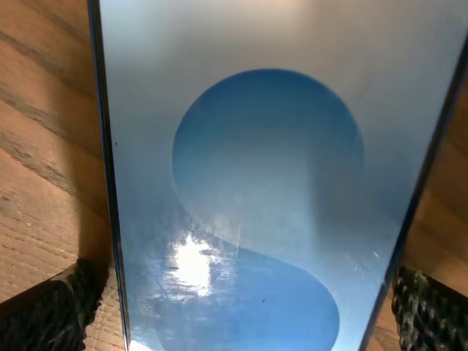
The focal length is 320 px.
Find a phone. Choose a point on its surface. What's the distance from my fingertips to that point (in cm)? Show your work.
Where the fingertips would meet: pixel (244, 288), depth ≈ 9.5 cm
Phone: pixel (278, 98), depth ≈ 7.2 cm
Forward = object depth - fingertip depth = 7.2 - 9.5 = -2.3 cm
Right of the fingertips ≈ 0.8 cm
Down from the fingertips ≈ -5.1 cm
Total distance = √(forward² + right² + down²) = √((-2.3)² + 0.8² + (-5.1)²) = 5.7 cm
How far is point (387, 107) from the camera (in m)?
0.074
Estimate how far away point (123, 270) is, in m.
0.094
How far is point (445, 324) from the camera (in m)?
0.076
